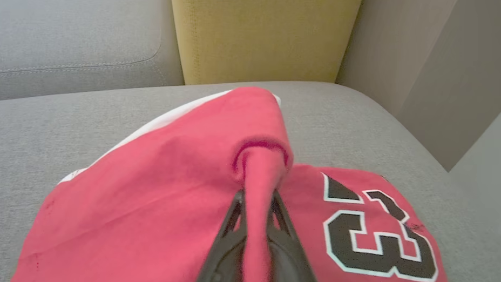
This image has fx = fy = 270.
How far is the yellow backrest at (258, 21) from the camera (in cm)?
45.8
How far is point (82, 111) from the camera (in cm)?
30.7
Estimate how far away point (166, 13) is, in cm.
66.4
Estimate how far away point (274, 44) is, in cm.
45.5
